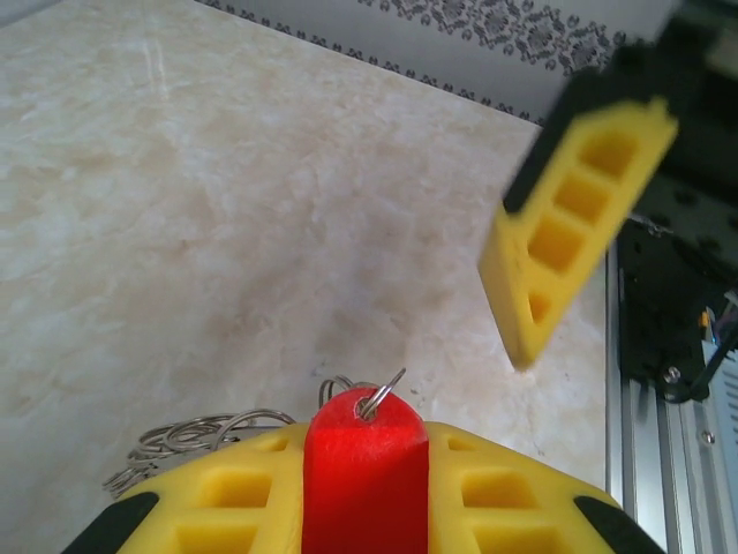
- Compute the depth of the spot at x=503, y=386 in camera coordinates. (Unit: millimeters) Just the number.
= 344
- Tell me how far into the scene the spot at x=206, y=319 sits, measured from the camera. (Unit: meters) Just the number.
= 0.333
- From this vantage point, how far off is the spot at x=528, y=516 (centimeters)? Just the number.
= 6.0
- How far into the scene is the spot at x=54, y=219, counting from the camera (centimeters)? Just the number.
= 36.2
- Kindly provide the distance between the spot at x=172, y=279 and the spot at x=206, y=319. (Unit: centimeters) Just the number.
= 4.5
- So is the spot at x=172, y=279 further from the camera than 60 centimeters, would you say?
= Nope.
